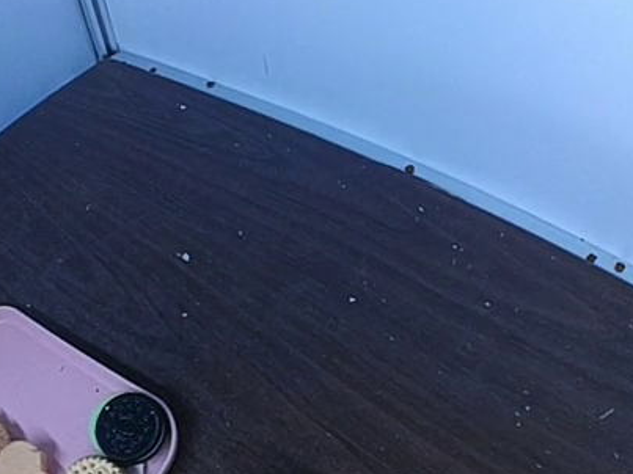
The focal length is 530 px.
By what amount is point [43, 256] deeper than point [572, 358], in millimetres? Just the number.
99
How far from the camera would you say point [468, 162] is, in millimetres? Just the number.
451
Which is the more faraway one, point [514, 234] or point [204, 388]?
point [514, 234]
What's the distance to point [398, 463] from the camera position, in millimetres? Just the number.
297
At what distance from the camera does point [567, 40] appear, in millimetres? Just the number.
321
